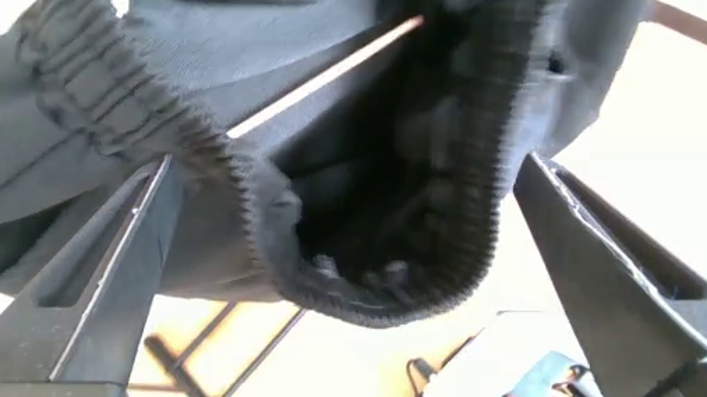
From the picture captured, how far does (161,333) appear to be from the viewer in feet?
4.060

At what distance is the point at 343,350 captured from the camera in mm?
1171

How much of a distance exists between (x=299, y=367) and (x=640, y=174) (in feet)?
3.381

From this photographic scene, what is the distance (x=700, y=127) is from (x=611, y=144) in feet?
0.755

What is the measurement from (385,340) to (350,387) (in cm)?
14.4

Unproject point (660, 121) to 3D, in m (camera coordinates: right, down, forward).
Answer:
(0.842, -0.212, 1.303)

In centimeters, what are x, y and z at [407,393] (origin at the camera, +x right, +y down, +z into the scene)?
(12.8, 47.0, 111.0)

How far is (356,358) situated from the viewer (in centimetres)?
115.8

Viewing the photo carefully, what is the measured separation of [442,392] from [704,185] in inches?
34.22

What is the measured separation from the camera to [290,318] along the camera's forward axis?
1218mm

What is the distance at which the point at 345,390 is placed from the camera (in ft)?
3.707

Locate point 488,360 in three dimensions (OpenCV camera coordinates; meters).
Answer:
(0.284, 0.343, 0.991)

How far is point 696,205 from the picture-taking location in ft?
3.940

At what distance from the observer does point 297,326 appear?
120.9cm

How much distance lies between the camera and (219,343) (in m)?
1.213

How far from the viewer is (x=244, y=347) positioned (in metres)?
1.200

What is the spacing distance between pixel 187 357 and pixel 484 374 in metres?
0.759
